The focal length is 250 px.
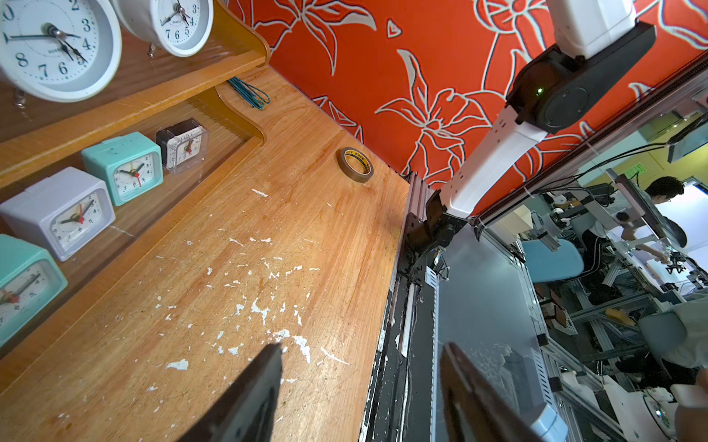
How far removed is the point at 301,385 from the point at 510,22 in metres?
0.809

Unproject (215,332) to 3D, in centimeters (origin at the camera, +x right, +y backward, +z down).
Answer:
(-16.7, -29.1, 13.0)

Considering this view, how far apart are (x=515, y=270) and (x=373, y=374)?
0.730m

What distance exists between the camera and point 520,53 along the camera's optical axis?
2.010ft

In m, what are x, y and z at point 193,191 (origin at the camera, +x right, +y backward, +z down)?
(-0.230, -0.346, -0.030)

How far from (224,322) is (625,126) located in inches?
36.67

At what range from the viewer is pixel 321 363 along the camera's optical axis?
1.109 feet

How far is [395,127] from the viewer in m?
0.784

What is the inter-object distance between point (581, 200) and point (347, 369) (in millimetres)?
815

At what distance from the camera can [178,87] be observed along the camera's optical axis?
25.0 centimetres

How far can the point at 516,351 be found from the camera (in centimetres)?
60.6

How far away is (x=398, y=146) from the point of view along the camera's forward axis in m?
0.815

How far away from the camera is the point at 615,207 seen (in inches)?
27.71

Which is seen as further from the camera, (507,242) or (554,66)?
(507,242)

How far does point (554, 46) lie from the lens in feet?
1.051

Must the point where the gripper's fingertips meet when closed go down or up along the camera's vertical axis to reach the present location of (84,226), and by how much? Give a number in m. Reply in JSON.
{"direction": "up", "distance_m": 0.039}

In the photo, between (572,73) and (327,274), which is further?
(327,274)

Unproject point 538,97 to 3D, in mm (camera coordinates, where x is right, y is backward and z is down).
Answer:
(238, -327, -144)

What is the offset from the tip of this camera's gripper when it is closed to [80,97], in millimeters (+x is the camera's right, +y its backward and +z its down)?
(-203, -86, -130)

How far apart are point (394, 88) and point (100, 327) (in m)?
0.749

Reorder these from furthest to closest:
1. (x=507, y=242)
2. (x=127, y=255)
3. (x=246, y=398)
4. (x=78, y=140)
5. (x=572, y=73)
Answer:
1. (x=507, y=242)
2. (x=572, y=73)
3. (x=127, y=255)
4. (x=78, y=140)
5. (x=246, y=398)

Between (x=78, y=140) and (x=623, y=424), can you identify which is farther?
(x=623, y=424)

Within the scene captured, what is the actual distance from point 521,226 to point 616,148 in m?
0.345

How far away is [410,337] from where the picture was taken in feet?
1.478

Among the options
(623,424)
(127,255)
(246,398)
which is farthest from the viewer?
(623,424)

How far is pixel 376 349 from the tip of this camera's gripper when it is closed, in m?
0.339

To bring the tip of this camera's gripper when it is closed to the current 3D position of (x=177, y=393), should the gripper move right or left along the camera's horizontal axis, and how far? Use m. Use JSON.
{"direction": "left", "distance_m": 0.180}
